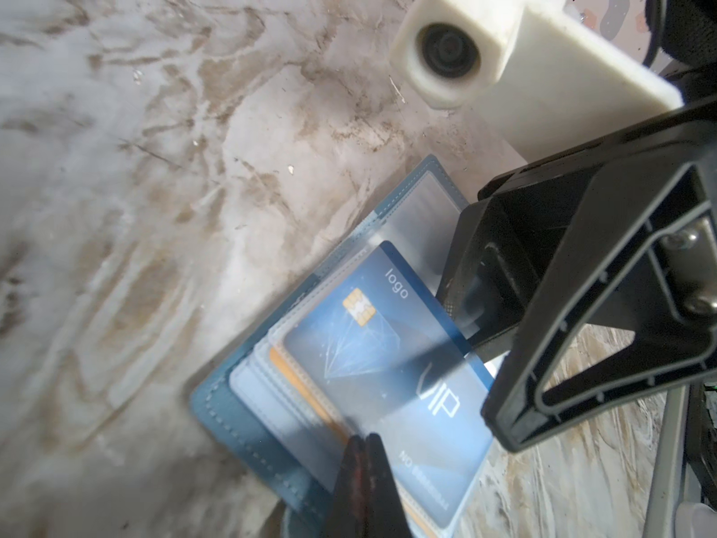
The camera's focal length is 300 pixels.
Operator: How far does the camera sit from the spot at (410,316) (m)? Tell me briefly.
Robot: The spot at (410,316) has a depth from the camera of 0.114 m.
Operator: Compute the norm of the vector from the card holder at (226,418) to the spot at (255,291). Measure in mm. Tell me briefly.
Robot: The distance separating the card holder at (226,418) and the spot at (255,291) is roughly 38 mm.
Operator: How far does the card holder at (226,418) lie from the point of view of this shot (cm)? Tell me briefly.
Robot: The card holder at (226,418) appears at a camera distance of 8.2 cm.
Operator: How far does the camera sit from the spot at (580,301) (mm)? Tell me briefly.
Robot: The range from the camera to the spot at (580,301) is 77 mm.
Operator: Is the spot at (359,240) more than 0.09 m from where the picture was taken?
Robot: Yes.
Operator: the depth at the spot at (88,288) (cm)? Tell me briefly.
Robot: The spot at (88,288) lies at roughly 8.1 cm from the camera.
